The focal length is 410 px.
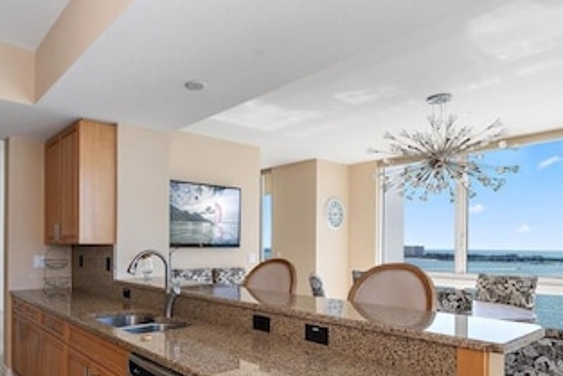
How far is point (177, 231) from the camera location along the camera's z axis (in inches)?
181

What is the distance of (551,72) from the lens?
4.26 metres

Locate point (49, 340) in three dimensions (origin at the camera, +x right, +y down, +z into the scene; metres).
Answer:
(-1.64, 1.08, 2.46)

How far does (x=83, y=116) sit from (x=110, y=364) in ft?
6.95

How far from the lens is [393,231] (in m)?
7.46

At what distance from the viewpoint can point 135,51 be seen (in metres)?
2.20

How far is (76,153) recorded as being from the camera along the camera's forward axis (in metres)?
3.16

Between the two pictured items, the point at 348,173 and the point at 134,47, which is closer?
the point at 134,47

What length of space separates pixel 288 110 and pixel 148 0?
2850 millimetres

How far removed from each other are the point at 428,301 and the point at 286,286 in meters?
0.93

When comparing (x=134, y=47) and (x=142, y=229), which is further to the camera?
(x=142, y=229)

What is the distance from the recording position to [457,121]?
5.52 metres

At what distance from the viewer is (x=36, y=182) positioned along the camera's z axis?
12.0 feet

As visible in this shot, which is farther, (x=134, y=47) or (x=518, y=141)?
(x=518, y=141)

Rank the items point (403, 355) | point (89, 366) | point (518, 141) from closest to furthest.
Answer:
point (403, 355) < point (89, 366) < point (518, 141)

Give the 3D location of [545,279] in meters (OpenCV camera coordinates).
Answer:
(3.10, 1.23, 5.89)

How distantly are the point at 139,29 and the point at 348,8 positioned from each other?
3.13 feet

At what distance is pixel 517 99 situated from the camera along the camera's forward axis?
4.87 meters

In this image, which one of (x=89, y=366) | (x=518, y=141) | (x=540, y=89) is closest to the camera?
(x=89, y=366)

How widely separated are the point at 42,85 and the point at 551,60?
153 inches

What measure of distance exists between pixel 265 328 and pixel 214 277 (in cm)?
292

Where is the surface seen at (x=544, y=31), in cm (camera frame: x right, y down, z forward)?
(166, -99, 348)

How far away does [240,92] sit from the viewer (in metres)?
2.98
